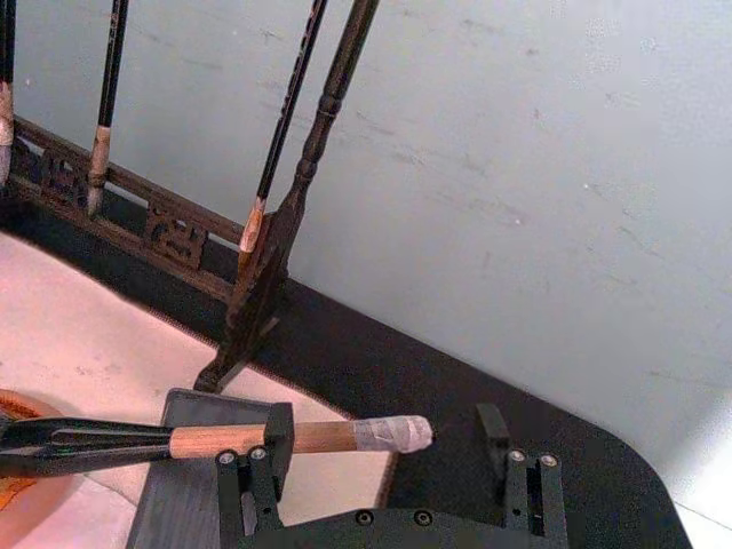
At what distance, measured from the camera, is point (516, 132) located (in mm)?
385

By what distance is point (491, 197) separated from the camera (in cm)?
41.0

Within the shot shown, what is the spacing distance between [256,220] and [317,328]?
0.170 metres

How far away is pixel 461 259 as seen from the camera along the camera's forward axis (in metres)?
0.438

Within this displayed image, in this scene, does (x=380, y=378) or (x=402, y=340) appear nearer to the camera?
(x=380, y=378)

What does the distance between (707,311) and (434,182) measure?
0.874 feet

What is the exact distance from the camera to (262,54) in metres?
0.422

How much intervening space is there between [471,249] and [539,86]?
0.152 m

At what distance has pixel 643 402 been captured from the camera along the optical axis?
0.437 m

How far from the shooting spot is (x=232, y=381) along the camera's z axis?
0.328 metres

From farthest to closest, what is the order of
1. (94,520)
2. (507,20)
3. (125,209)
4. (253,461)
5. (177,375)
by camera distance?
(125,209) → (507,20) → (177,375) → (94,520) → (253,461)

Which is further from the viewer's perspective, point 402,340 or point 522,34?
point 402,340

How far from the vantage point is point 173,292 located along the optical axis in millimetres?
390

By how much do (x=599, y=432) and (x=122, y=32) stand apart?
0.511 meters

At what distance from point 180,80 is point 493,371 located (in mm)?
439

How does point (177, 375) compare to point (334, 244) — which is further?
point (334, 244)

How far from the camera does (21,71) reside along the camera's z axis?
502mm

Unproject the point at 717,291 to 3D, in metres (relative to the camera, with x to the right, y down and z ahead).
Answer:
(0.306, 0.014, 0.385)

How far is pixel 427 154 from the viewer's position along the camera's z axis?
0.413 meters

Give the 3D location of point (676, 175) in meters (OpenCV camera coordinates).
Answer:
(0.255, -0.081, 0.363)

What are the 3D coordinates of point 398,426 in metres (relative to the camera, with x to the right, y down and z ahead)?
(0.015, 0.066, 0.197)

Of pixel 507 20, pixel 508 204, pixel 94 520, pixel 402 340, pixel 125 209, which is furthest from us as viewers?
pixel 125 209

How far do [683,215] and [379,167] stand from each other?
0.263m
